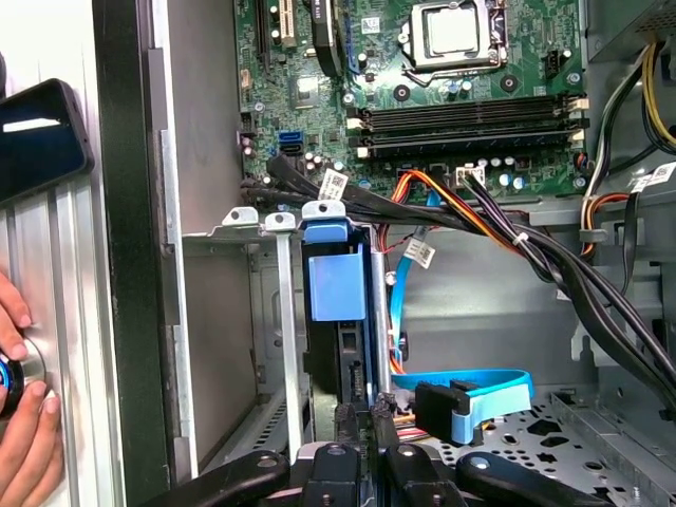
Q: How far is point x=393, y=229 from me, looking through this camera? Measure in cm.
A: About 27.0 cm.
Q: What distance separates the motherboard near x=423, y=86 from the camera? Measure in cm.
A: About 29.7 cm.
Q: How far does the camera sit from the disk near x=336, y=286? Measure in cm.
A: About 17.0 cm.
